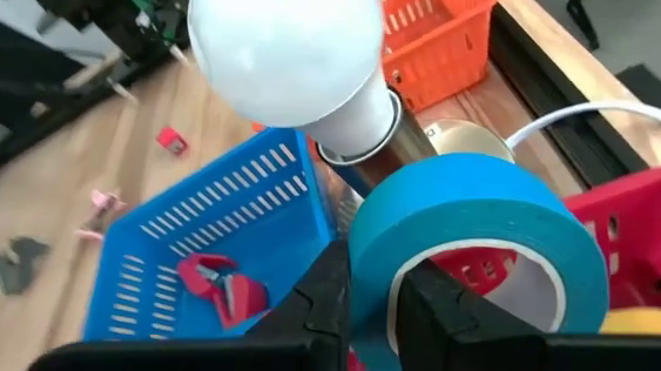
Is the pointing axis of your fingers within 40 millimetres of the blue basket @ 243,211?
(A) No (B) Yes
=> A
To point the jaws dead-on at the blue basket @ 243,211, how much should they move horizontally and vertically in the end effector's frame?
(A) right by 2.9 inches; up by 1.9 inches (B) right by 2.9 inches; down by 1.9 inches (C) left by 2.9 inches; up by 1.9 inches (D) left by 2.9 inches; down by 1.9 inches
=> D
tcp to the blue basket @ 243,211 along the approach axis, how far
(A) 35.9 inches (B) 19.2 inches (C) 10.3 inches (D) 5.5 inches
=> D
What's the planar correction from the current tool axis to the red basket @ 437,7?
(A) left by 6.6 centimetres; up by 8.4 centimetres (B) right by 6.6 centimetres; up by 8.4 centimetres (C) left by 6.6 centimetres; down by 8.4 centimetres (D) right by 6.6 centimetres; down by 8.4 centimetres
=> B
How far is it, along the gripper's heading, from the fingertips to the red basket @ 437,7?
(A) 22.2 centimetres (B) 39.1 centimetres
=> A
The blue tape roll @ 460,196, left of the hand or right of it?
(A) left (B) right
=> B
